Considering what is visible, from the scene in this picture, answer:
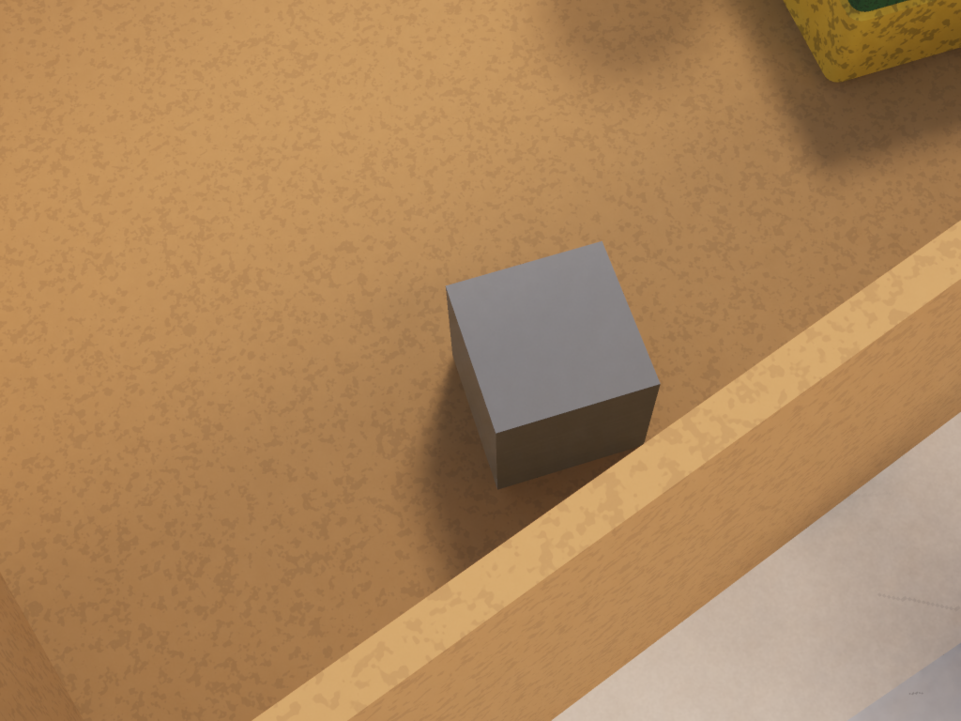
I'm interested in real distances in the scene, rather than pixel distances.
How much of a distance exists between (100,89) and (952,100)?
206 mm

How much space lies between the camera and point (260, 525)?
0.257m

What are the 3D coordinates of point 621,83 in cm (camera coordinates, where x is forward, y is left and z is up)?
(30.2, -3.4, 6.7)

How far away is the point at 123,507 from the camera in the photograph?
10.22 inches

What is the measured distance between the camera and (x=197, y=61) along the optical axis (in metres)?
0.307

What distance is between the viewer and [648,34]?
0.308 meters

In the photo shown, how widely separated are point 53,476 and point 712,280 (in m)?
0.150

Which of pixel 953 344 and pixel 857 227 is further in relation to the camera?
pixel 857 227

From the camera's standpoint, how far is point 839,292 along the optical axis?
27.7cm

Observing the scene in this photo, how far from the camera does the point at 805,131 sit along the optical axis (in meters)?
0.295

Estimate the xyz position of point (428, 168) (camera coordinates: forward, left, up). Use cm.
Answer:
(29.3, 1.2, 4.5)

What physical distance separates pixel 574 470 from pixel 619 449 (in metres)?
0.010

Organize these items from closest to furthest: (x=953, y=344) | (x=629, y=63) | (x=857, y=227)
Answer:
(x=953, y=344), (x=857, y=227), (x=629, y=63)

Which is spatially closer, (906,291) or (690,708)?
(906,291)

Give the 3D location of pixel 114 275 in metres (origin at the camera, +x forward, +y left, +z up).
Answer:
(0.283, 0.083, 0.019)

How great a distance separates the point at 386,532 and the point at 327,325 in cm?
5.0

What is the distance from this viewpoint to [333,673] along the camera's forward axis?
0.129m

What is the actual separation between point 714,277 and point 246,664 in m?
0.131

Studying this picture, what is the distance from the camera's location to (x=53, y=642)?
0.248 meters

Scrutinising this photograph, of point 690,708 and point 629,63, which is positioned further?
point 629,63

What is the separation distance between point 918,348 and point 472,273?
0.428 ft

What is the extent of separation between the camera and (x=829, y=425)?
0.171m

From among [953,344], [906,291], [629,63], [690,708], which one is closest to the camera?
[906,291]
